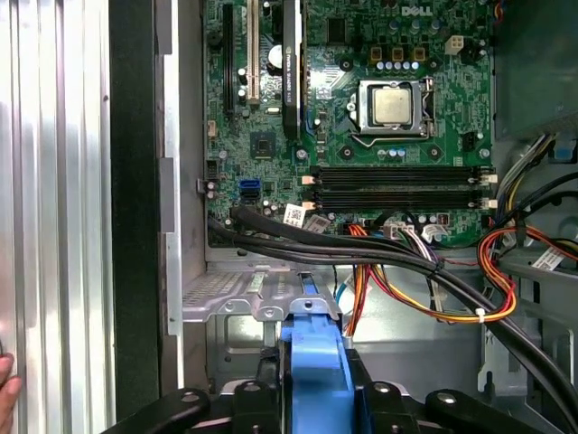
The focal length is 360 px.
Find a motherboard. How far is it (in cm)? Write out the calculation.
Location: (348, 115)
Opposite edges: (205, 122), (490, 122)
Size in pixels = 490 - 205 = 285 px
Physical size ≈ 24.6 cm
Distance = focal length × physical size / size in pixels = 360 × 24.6 / 285 = 31.1 cm
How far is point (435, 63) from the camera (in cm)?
30.5
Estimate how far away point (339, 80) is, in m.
0.305
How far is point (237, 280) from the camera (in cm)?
25.9
